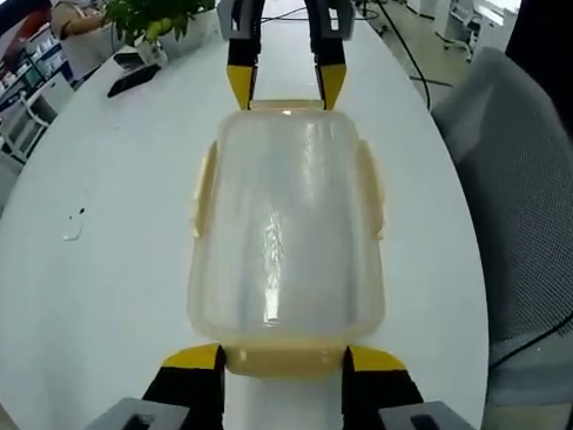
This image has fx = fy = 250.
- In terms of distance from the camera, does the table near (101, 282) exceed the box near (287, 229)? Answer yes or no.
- Yes
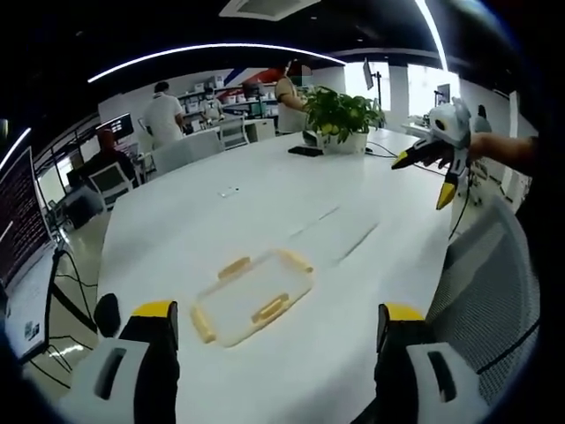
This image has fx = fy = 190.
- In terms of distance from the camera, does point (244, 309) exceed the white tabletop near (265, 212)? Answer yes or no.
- No
